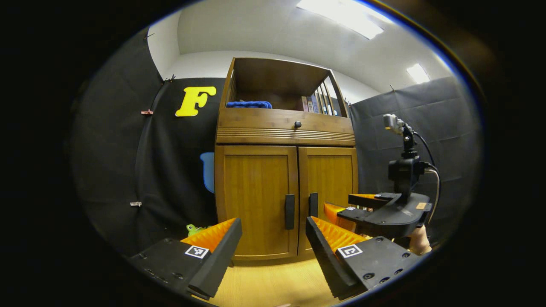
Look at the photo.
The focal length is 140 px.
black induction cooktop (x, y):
black induction cooktop not found
the point at column 160, row 162 distance to camera:
0.725m
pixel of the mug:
not in view
blue cloth pixel:
column 249, row 104
wooden shoe cabinet position in the image:
column 285, row 132
